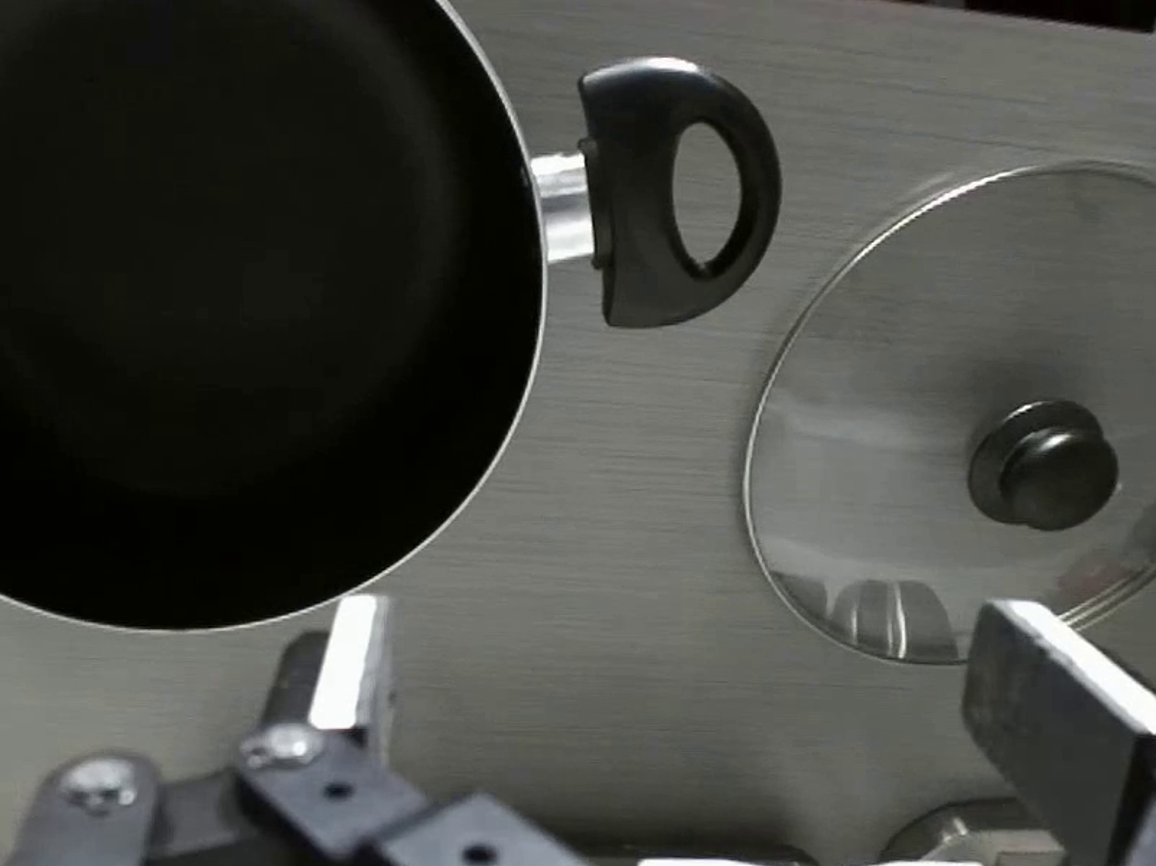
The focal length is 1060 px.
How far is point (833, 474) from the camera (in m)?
0.500
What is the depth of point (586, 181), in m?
0.324
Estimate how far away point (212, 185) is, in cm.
40.5
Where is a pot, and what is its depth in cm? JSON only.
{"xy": [143, 235], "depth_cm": 41.1}
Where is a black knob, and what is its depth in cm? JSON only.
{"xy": [1041, 469], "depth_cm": 46.6}
